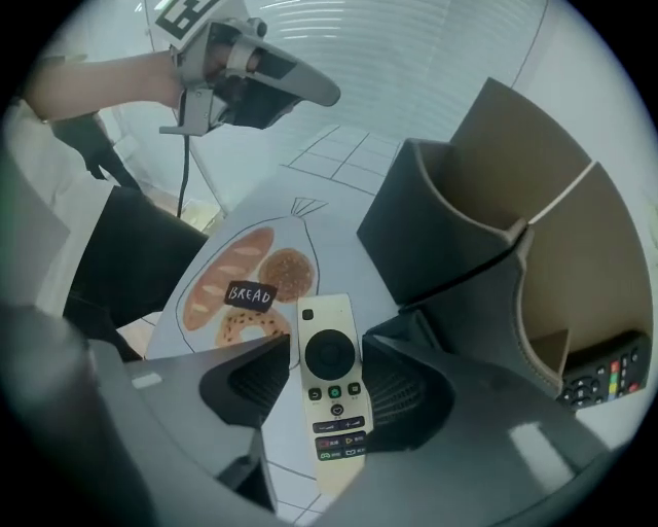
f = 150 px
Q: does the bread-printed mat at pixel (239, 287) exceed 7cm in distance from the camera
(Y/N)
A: Y.
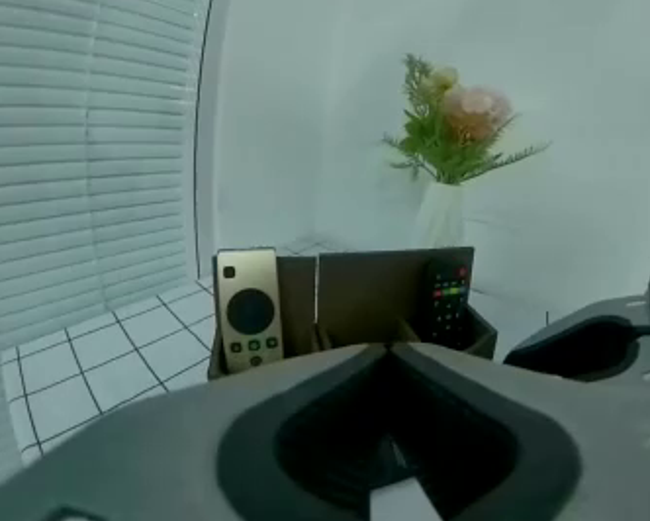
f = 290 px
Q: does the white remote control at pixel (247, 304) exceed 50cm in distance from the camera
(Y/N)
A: N.
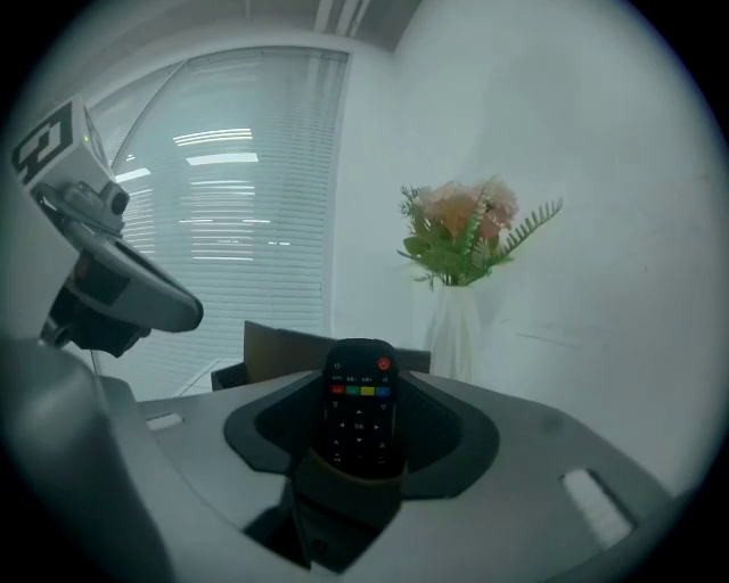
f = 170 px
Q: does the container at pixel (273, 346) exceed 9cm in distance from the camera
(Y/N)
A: Y.
